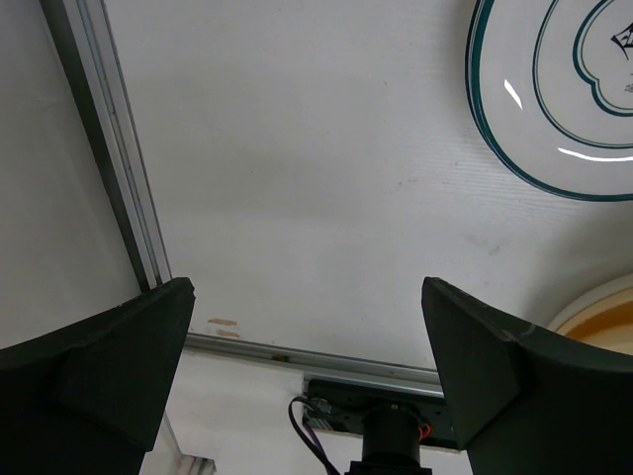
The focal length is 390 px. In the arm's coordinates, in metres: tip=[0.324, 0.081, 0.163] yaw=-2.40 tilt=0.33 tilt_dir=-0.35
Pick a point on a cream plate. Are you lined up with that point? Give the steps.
Cream plate: at (550, 61)
Going straight down, the gripper lands at: (343, 147)
Gap right in the image ≈ 0.115 m
Gap up in the image ≈ 0.059 m
Image right, in the arm's axes = (cos(yaw), sin(yaw)) = (cos(-2.40), sin(-2.40)) = (-0.737, -0.675)
Image up, in the arm's axes = (-sin(yaw), cos(yaw)) = (0.675, -0.737)
Move = gap right × image right + gap up × image up = 0.115 × (-0.737, -0.675) + 0.059 × (0.675, -0.737) = (-0.045, -0.121) m
Target = tip + move = (0.324, 0.081) + (-0.045, -0.121) = (0.279, -0.040) m
Distance to move = √((-0.045)² + (-0.121)²) = 0.129 m
Lined up (within 0.02 m)? 0.129 ≥ 0.02, so no
